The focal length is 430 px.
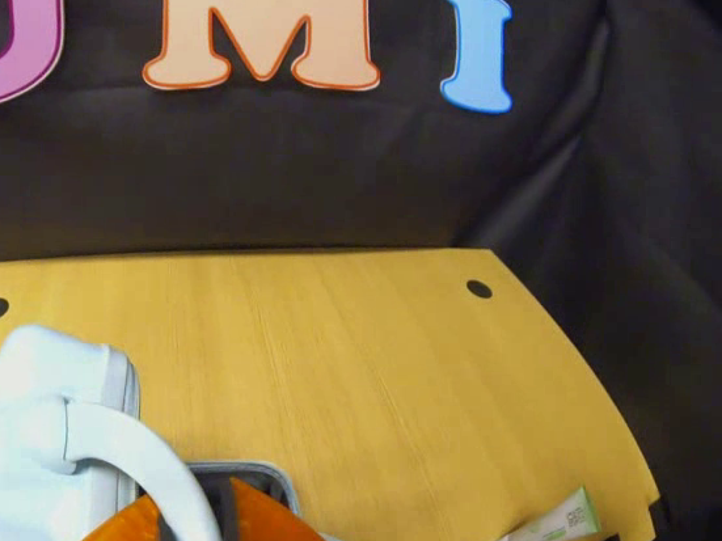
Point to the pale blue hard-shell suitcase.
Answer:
(26, 457)

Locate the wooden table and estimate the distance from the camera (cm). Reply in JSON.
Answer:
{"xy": [364, 391], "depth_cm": 49.7}

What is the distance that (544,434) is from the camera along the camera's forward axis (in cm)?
51.0

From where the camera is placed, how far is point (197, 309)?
1.766ft

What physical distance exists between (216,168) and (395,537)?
57.5cm

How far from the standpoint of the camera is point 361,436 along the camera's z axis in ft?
1.44

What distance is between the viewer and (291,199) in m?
0.65

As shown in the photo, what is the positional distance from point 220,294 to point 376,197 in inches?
12.73

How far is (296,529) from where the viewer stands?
98mm

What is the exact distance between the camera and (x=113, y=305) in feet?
1.64

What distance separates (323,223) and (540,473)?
1.788 ft

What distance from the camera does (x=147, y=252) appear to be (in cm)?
60.8

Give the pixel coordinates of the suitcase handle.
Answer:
(156, 482)

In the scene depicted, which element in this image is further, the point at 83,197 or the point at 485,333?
the point at 485,333

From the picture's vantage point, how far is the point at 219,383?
446 mm

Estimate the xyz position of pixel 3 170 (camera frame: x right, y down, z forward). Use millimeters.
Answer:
(-477, -185, 416)

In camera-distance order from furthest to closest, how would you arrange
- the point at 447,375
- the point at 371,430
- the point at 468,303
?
the point at 468,303
the point at 447,375
the point at 371,430

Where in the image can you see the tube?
[524,537]

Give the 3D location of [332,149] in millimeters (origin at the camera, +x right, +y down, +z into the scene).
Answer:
(-33, -209, 625)

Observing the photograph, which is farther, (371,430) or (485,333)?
(485,333)

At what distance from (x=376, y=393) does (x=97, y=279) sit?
44.6 centimetres
